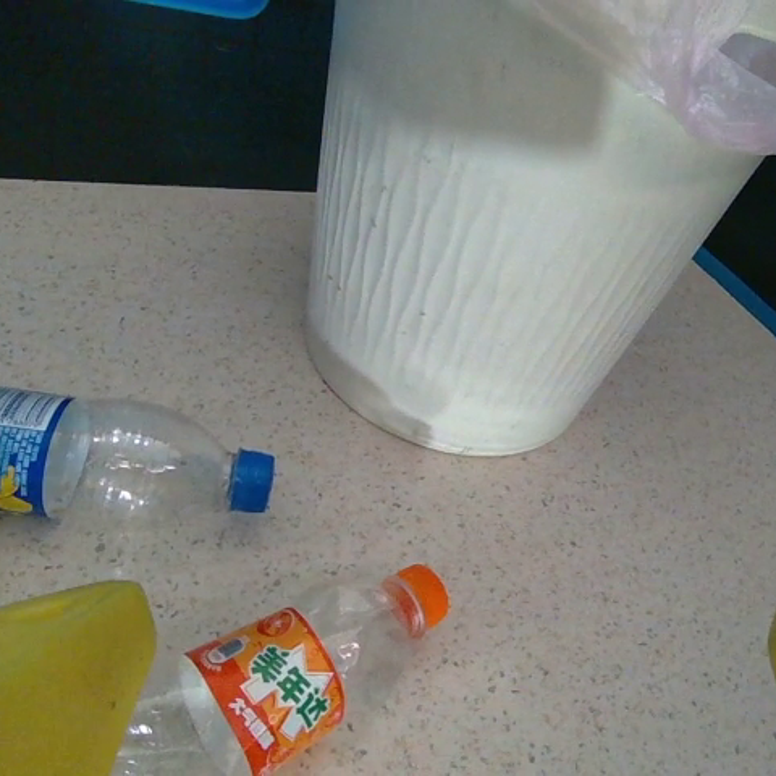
Q: which direction should the gripper slide sideways so it gets farther from the orange label?
A: right
Q: With the bottle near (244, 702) fixed, is moving the gripper to the right what it would take to align them?
A: nope
Q: Moving 38 millimetres along the pointing direction, do the gripper's fingertips undershoot the bottle?
A: yep
